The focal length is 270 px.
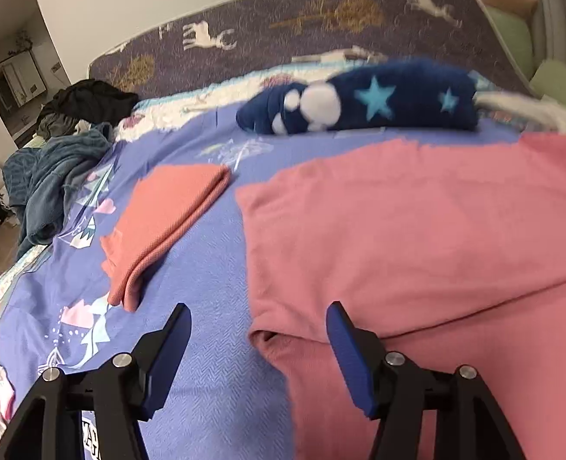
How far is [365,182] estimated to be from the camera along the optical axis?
213mm

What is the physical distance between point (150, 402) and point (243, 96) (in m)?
0.71

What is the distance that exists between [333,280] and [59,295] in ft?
1.56

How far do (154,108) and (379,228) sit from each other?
906 mm

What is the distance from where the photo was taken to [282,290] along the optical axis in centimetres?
14.6

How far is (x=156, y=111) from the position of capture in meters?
0.77

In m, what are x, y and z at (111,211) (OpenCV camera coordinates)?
(-0.386, -0.046, 0.514)

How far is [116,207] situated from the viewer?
0.51 metres

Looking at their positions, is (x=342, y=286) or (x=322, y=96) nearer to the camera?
(x=342, y=286)

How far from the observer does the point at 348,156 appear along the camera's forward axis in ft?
0.82

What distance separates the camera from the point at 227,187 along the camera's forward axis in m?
0.28

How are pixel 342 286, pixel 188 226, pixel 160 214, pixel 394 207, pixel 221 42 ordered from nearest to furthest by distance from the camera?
pixel 342 286
pixel 394 207
pixel 188 226
pixel 160 214
pixel 221 42

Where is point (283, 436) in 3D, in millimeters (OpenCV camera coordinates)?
(2, 98, 99)

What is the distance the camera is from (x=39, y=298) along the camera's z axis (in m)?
0.34

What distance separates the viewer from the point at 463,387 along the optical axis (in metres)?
0.06

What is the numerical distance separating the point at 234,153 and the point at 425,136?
0.25 m

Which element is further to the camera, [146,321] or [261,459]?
[146,321]
